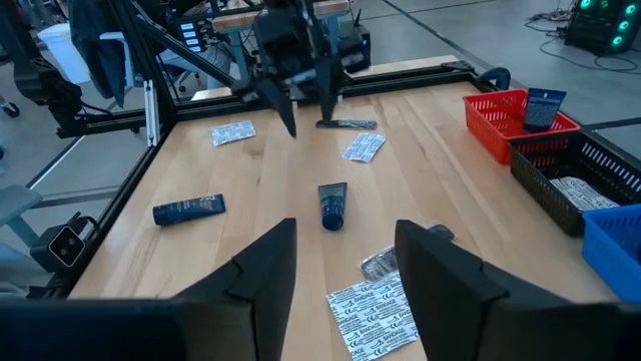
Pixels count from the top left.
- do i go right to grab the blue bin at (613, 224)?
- Yes.
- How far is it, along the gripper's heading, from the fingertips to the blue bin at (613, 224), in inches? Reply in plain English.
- Depth-wise, along the approach, the blue bin at (613, 224) lies in front of the fingers by 8.3 in.
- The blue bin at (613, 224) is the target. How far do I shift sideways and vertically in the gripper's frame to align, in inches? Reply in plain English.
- The in-plane displacement from the gripper axis to the blue bin at (613, 224) amounts to 12.0 in right and 4.4 in down.
